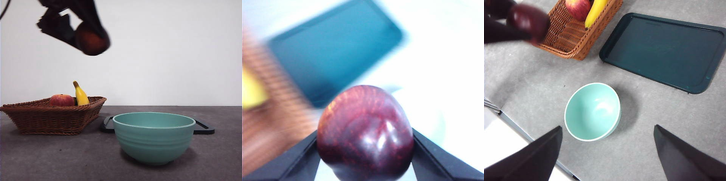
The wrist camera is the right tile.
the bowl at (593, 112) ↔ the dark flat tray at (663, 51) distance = 8 in
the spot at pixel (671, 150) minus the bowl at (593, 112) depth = -11 in
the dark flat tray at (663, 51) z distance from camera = 15 in
